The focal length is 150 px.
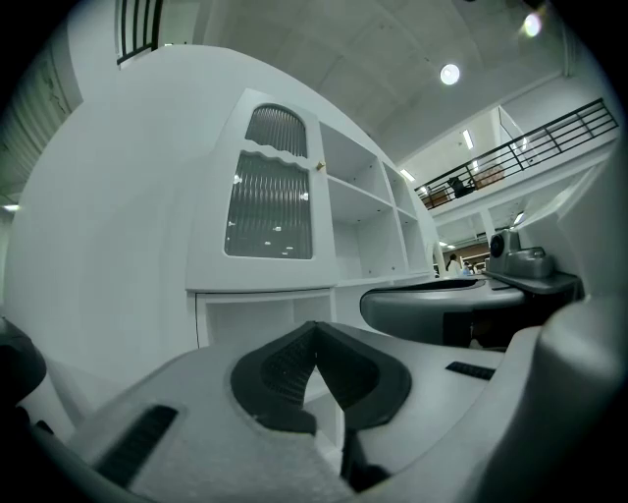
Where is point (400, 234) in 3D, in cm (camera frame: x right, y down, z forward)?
(37.8, -6.8, 59.4)

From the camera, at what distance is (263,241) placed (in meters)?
0.275

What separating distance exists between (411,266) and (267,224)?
831 mm

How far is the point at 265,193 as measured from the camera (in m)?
0.298

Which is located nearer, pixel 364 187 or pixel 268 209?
pixel 268 209

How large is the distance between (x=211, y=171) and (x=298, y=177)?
0.201m

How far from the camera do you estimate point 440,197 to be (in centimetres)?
332.9

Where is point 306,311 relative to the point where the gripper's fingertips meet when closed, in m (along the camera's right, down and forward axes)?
(-0.031, 0.132, 0.311)

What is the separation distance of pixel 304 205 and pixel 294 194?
37mm

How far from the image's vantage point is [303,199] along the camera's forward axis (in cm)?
34.3

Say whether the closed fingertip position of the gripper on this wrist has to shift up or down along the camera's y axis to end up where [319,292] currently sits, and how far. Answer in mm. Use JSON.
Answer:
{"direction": "down", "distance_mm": 40}

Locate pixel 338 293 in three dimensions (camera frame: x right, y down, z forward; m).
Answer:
(0.103, 0.191, 0.632)

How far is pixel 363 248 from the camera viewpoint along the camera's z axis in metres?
0.743

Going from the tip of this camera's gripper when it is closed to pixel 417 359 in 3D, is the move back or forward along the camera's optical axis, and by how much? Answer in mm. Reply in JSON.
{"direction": "back", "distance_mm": 59}

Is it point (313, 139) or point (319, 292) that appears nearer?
point (319, 292)

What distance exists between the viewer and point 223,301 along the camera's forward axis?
21.8 cm

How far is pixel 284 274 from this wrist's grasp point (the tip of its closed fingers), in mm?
173

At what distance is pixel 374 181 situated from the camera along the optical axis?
70.5 cm

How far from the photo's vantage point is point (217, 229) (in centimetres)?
22.7

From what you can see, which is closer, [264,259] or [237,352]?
[237,352]

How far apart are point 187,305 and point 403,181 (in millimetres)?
1144

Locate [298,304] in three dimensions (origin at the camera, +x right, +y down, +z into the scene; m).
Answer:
(-0.052, 0.178, 0.466)

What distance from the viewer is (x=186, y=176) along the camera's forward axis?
41.3cm

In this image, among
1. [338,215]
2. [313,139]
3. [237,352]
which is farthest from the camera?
[338,215]

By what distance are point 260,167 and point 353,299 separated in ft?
2.112

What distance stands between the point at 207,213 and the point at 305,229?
198 mm

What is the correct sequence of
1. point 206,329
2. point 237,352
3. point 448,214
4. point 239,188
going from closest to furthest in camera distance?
point 237,352 → point 206,329 → point 239,188 → point 448,214
